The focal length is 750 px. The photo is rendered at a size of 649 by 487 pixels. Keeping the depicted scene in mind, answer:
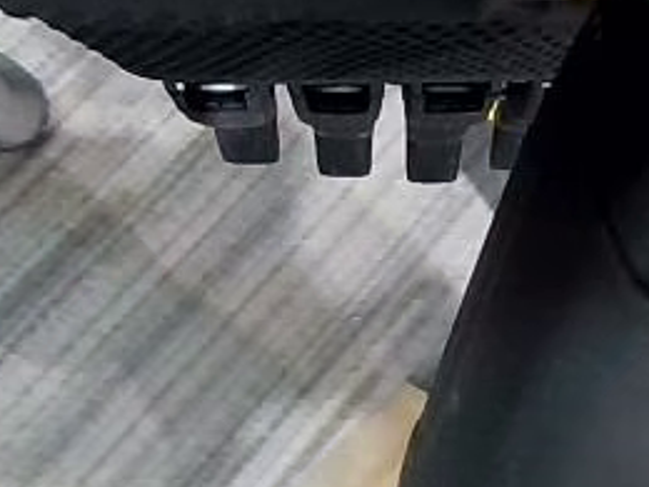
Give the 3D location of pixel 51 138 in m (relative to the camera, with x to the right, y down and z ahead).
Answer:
(-0.190, -0.075, 0.557)

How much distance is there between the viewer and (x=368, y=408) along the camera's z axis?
658mm

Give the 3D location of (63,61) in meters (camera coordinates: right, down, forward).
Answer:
(-0.181, -0.128, 0.553)

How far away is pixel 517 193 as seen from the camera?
0.252 ft

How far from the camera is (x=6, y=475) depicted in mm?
571

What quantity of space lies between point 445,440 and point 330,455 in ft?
1.897

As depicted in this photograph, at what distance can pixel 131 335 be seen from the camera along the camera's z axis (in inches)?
23.13

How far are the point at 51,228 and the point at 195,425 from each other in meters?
0.185

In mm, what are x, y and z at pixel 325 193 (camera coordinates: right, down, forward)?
(2, -42, 624)

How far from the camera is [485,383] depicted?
0.273 feet

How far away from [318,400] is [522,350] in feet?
1.896

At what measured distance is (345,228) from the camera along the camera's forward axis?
63.4 cm

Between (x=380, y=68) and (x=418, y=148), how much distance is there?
0.074 metres

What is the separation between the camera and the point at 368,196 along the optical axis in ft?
2.092

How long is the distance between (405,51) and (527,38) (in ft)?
0.051

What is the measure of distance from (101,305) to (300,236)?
0.520 feet

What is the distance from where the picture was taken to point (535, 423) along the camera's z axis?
0.256ft

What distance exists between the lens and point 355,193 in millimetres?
633
